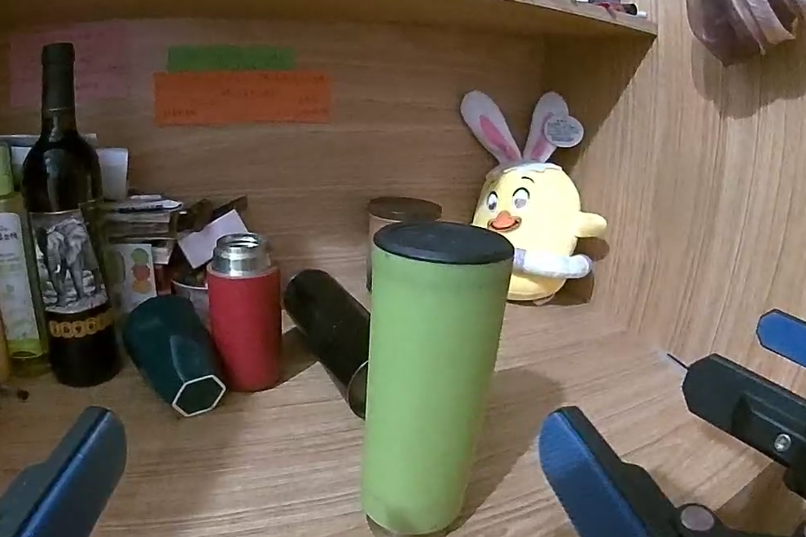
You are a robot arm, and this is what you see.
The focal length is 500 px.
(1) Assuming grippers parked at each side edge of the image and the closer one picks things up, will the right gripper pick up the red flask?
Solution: no
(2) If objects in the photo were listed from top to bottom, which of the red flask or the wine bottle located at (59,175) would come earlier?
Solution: the wine bottle
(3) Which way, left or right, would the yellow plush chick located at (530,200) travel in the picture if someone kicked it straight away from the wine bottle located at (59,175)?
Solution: right
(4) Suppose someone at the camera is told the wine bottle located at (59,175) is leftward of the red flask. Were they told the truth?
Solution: yes
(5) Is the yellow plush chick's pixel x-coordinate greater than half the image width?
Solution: yes
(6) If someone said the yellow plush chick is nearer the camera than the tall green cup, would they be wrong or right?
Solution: wrong
